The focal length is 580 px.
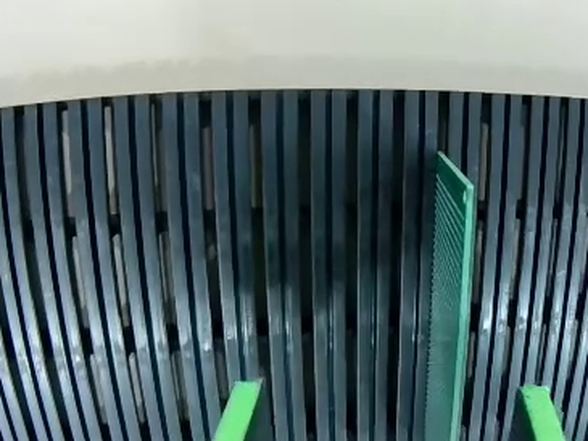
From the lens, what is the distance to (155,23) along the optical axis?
196 mm

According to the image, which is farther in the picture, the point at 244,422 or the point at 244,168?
the point at 244,168

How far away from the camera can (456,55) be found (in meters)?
0.21

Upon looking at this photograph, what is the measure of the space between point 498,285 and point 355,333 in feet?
0.19

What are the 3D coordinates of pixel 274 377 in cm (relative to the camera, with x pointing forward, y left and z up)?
(20.5, 0.8, -5.7)

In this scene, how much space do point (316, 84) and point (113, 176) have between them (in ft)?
0.26

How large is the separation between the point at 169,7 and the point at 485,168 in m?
0.13

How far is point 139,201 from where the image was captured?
19.0cm

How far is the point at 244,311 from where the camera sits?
20.0 centimetres

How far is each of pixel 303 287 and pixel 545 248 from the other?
93mm

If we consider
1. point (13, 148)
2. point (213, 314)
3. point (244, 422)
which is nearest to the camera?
point (244, 422)

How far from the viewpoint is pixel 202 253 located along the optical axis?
192 mm

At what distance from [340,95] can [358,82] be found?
0.088 feet

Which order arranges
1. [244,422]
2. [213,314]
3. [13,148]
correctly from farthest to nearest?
[213,314], [13,148], [244,422]

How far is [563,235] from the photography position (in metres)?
0.20

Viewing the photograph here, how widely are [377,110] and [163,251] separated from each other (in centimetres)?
8.7

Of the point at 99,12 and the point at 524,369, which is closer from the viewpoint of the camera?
the point at 99,12

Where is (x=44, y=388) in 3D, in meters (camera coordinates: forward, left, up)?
(0.197, 0.096, -0.061)

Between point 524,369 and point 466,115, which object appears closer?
point 466,115

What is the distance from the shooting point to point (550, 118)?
19.4 cm

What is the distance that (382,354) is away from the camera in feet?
0.68

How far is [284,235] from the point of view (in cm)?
19.5

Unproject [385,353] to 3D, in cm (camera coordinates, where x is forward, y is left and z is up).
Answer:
(20.8, -3.3, -4.9)
